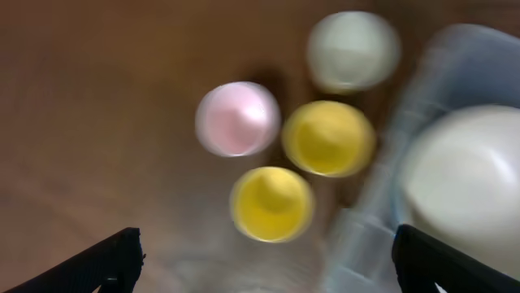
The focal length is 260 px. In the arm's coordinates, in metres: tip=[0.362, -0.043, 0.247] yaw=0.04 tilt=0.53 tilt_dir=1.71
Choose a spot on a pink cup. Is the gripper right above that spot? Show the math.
Pink cup: at (237, 122)
Going straight down, the gripper lands at: (271, 189)
Offset right in the picture ~ -0.038 m
Offset up in the picture ~ 0.075 m
Picture right, in the arm's axes = (cos(yaw), sin(yaw)) = (cos(0.04), sin(0.04)) = (0.999, 0.040)
Picture up, in the arm's axes = (-sin(yaw), cos(yaw)) = (-0.040, 0.999)
Move = offset right * picture right + offset up * picture up = -0.038 * (0.999, 0.040) + 0.075 * (-0.040, 0.999) = (-0.041, 0.073) m
Target = tip + move = (0.362, -0.043) + (-0.041, 0.073) = (0.321, 0.030) m
Length of the move = sqrt((-0.041)**2 + 0.073**2) = 0.084 m
Lined up (within 0.02 m)? 0.084 >= 0.02, so no
